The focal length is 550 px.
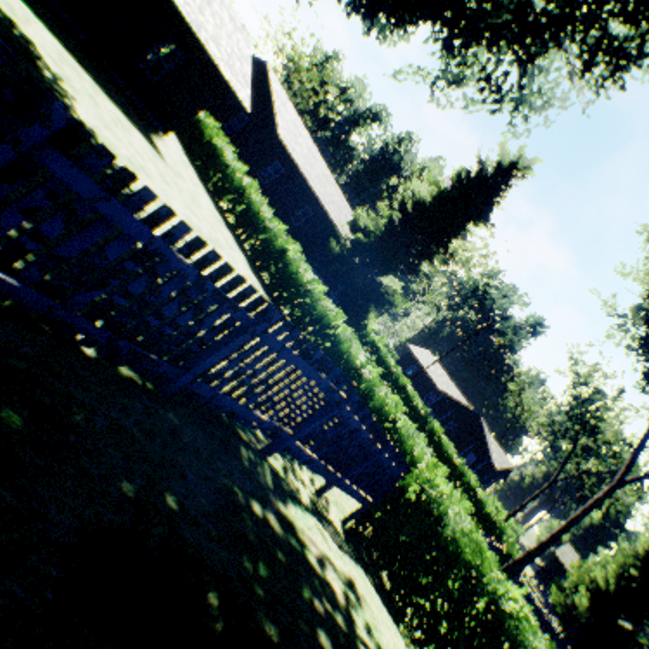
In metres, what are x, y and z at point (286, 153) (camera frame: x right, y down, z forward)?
(-2.29, -11.08, 36.13)

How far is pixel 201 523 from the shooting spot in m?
4.00

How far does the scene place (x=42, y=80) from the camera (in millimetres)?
12878

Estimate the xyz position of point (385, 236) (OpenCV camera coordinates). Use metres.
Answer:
(4.68, -6.61, 41.05)

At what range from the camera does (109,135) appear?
15.3m

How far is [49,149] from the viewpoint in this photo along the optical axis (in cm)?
314

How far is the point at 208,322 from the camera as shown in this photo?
4867 millimetres

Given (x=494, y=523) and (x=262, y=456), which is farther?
(x=494, y=523)

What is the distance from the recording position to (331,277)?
151ft

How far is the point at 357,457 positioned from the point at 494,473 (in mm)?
69585

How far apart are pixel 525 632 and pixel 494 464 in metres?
60.0

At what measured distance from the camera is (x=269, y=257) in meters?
24.2

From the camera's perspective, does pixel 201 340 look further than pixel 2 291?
Yes

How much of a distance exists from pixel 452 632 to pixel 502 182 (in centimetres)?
3745

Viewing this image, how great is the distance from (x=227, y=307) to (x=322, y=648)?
273 centimetres

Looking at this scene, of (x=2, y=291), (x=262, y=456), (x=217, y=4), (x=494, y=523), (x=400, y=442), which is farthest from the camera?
(x=494, y=523)

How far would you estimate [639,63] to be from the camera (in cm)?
1445

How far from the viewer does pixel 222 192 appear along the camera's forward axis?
27423 mm

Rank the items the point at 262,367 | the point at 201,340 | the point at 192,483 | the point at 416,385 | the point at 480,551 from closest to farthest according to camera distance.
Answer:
the point at 192,483 < the point at 201,340 < the point at 262,367 < the point at 480,551 < the point at 416,385

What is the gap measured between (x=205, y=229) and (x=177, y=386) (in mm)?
14693

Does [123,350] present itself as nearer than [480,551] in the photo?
Yes

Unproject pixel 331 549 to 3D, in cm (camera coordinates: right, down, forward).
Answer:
(12, 264, 662)

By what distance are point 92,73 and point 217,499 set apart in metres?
18.4
